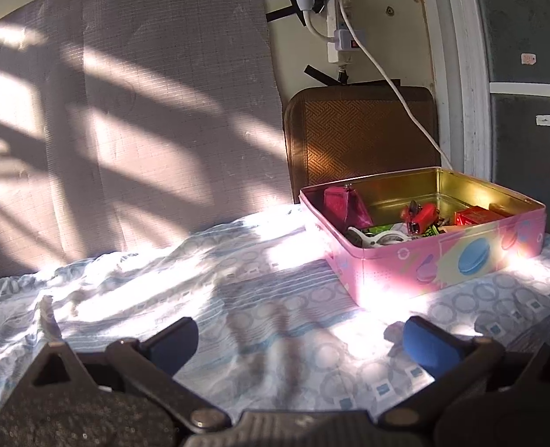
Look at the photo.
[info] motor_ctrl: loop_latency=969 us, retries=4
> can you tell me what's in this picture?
a pink tin with a gold inside holds small colorful items on a sunlit blue and white patterned sheet, with a brown textured panel behind it and dark gripper jaws at the bottom.
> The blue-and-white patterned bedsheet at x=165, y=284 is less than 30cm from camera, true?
no
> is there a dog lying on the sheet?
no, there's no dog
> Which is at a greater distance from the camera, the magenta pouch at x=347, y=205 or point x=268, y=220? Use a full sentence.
Seen from the camera, of the magenta pouch at x=347, y=205 and point x=268, y=220 the further one is point x=268, y=220.
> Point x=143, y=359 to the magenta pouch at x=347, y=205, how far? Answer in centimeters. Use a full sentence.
The straight-line distance between point x=143, y=359 and the magenta pouch at x=347, y=205 is 43.8cm.
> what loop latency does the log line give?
the loop latency is 969 us.
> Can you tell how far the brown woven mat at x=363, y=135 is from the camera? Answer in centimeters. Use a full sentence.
Looking through the camera, the brown woven mat at x=363, y=135 is about 63.4cm away.
